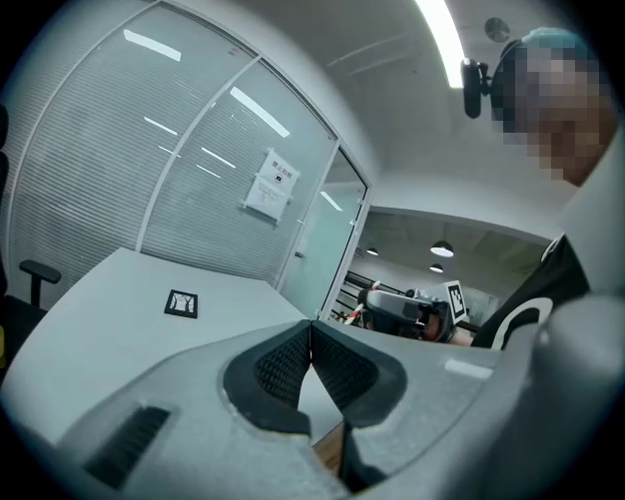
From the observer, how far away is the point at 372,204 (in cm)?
222.4

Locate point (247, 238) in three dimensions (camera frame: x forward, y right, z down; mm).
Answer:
(1065, -487, -89)

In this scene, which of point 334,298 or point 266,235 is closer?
point 266,235

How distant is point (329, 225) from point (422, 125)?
223.0 centimetres

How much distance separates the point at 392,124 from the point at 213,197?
282.2 centimetres

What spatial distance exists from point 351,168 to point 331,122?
26.17 inches

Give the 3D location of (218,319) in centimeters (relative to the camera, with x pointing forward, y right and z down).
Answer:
(47.1, -34.5, 25.8)

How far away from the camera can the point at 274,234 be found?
122.0 cm

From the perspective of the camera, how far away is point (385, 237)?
17.249 ft

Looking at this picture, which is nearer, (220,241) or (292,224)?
(220,241)

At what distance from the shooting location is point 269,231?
1180 millimetres

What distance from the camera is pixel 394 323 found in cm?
19.2

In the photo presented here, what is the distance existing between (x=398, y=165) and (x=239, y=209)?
2581 mm

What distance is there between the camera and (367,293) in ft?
0.63

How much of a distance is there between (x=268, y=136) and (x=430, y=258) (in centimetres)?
635.6

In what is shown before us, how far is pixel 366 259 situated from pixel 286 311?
5.67m

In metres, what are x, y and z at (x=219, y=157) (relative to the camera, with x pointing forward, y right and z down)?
(0.774, -0.592, -0.591)

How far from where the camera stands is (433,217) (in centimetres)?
177.5

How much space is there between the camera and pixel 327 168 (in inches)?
56.04

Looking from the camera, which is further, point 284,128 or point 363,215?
point 363,215

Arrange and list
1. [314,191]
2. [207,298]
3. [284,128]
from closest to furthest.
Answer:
[207,298]
[284,128]
[314,191]

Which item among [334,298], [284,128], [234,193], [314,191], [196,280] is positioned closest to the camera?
[196,280]

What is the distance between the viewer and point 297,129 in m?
1.08
